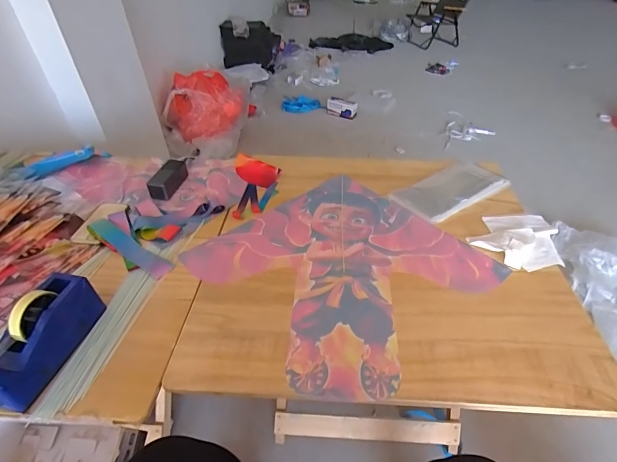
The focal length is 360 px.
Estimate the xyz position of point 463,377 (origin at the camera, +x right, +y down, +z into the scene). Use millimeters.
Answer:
(257, 242, 588)

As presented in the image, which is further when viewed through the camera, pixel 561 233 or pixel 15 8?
pixel 561 233

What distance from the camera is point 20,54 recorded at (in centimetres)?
133.4

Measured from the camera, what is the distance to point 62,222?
866mm

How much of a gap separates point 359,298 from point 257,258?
244mm

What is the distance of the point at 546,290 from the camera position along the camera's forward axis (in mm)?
711

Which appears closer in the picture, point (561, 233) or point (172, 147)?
point (561, 233)

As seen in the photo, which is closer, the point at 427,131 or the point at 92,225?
the point at 92,225

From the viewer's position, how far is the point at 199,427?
3.361 ft

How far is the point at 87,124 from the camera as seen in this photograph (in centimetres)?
158.3

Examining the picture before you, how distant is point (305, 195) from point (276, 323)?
414 millimetres

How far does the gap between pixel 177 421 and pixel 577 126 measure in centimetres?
257.1

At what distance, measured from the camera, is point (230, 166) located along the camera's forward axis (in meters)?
1.08

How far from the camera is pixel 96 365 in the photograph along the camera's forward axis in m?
0.62

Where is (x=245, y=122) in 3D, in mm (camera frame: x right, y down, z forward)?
(-387, -674, 2244)

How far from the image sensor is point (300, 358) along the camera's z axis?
0.62 metres

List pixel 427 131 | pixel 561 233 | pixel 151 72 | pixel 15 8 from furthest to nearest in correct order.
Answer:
pixel 427 131, pixel 151 72, pixel 561 233, pixel 15 8

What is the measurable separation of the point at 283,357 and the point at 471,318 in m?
0.36

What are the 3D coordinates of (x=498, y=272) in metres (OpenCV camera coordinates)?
(0.409, 0.090, 0.759)

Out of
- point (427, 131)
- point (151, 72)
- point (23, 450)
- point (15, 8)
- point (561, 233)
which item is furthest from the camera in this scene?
point (427, 131)

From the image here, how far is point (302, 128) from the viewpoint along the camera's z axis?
7.751 ft

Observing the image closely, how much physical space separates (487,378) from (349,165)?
0.69 meters

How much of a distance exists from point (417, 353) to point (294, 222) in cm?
42.5
